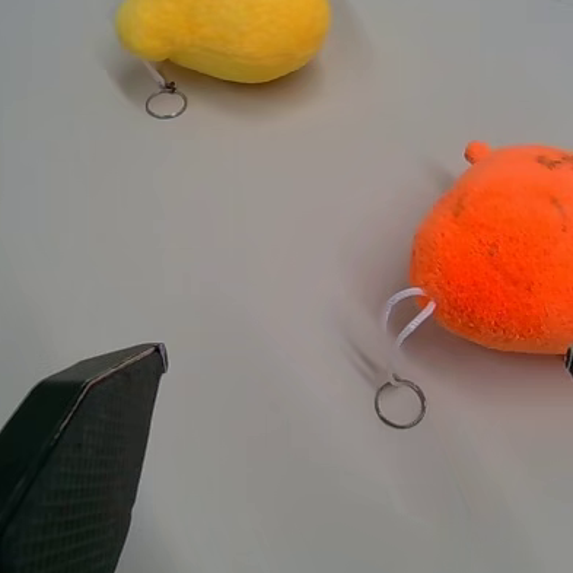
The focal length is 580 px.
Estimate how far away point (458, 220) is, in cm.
18.3
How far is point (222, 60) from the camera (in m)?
0.249
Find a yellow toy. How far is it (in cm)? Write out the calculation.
Position in the image: (223, 12)
Endpoints: (115, 18), (330, 18)
Apparent span = 330 - 115 = 215 px
Actual span ≈ 9.3 cm
Depth = focal length * actual span / apparent span = 580 * 9.3 / 215 = 25.1 cm
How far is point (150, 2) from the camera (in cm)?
23.9
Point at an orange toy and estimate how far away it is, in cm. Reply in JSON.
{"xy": [538, 254], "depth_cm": 17.3}
